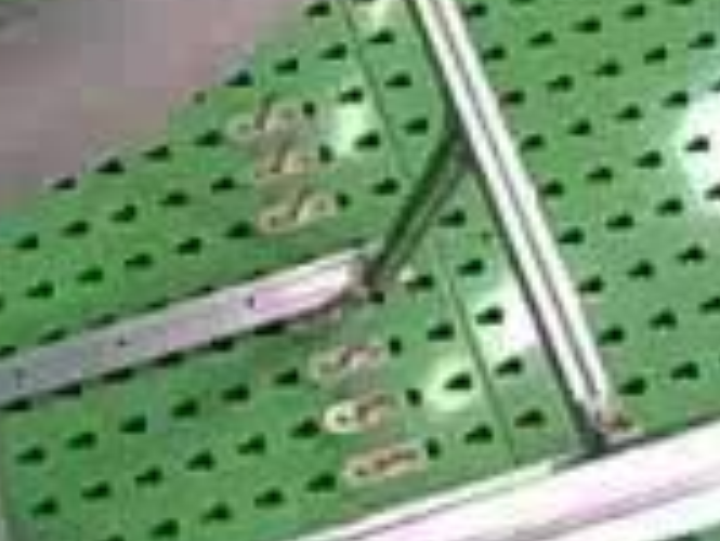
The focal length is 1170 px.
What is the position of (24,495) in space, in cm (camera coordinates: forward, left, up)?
(105.6, 31.0, -21.0)

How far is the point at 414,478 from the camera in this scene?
1.109m

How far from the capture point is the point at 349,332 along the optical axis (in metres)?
1.133

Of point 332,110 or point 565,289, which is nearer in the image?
point 565,289

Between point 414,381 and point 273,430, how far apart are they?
0.139 meters

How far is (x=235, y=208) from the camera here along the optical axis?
45.21 inches

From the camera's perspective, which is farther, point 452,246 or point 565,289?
point 452,246

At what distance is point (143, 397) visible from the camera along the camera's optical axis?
1092 mm

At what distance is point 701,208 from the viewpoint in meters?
1.206

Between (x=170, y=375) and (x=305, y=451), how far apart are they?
0.143 meters

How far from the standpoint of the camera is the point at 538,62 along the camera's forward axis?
1223 millimetres

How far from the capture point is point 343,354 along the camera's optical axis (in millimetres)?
1128

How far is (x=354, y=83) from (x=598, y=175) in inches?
9.85

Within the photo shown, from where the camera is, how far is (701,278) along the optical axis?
118.9cm

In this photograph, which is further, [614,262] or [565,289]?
[614,262]

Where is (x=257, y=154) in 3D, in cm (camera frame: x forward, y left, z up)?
(116.4, 10.4, 11.6)

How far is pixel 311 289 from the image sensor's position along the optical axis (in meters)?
1.101

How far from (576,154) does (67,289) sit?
51.3 cm

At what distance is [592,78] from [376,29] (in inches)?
8.55

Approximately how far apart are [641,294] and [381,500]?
314mm

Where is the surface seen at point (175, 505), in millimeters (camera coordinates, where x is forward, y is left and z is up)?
(1073, 170, -216)
